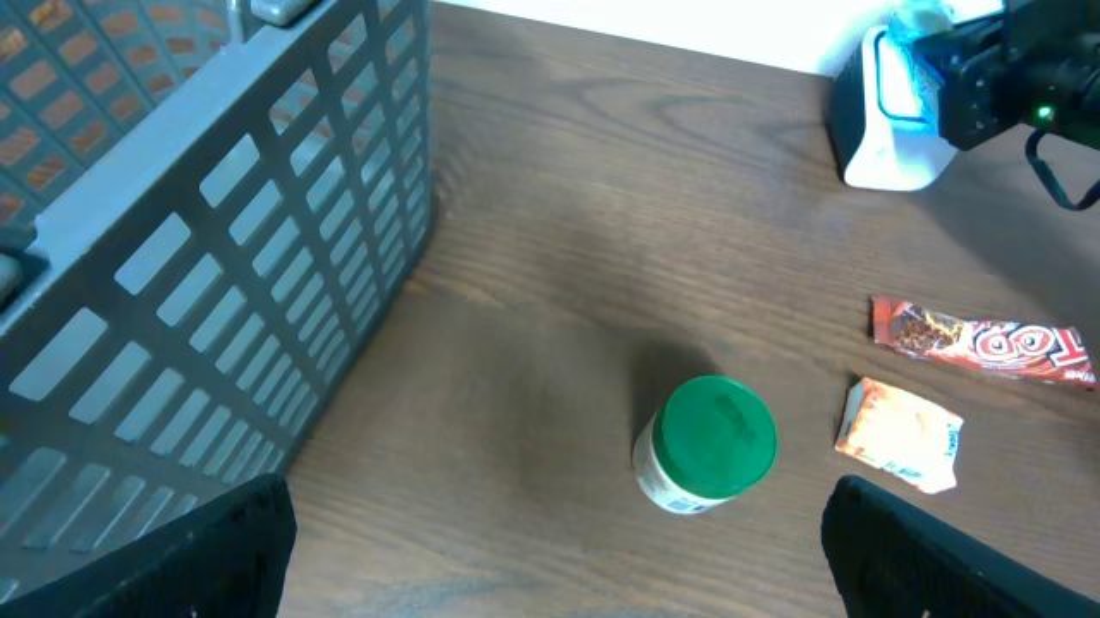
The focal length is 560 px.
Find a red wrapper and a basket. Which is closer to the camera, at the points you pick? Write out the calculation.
Red wrapper: at (1009, 349), depth ≈ 42.4 cm
Basket: at (215, 263), depth ≈ 19.3 cm
Compare the depths: 19.3 < 42.4
Answer: basket
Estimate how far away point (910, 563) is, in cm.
7.3
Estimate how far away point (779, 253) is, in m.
0.474
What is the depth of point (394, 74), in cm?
25.8
